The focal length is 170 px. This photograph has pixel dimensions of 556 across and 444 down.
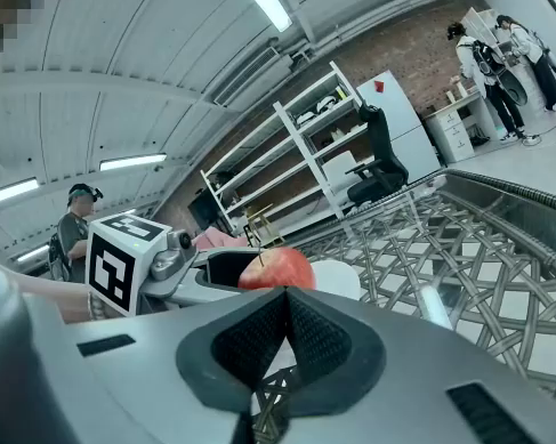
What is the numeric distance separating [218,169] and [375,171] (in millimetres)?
2803

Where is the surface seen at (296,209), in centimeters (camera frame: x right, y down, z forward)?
(35.4, -24.0, 332.1)

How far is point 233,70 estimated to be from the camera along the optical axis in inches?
76.13

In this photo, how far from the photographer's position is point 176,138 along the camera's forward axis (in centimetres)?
296.0

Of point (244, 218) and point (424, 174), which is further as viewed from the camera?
point (244, 218)

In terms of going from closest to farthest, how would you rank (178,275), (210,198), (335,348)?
(335,348) < (178,275) < (210,198)

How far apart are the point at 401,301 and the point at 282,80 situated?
3391 mm

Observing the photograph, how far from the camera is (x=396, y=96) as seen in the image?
1.544 m

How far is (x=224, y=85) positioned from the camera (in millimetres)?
2104

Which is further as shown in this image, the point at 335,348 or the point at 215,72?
the point at 215,72

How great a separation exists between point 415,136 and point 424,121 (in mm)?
596

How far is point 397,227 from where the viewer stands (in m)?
0.227

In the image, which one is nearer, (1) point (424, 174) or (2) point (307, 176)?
(1) point (424, 174)

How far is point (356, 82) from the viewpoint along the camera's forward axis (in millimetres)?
2079

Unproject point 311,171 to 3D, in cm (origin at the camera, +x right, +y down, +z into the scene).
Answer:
(56.9, -85.9, 284.3)

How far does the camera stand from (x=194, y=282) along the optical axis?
151 millimetres

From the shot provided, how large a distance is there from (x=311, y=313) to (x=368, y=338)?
34 millimetres

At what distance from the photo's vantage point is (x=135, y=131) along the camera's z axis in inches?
83.25

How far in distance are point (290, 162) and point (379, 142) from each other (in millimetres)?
1822

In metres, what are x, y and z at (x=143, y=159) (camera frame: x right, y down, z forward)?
(-2.253, -0.981, 2.355)

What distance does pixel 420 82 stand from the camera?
1666 mm

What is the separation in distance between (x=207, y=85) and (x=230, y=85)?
385 mm

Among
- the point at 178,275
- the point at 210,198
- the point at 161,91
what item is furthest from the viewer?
the point at 210,198
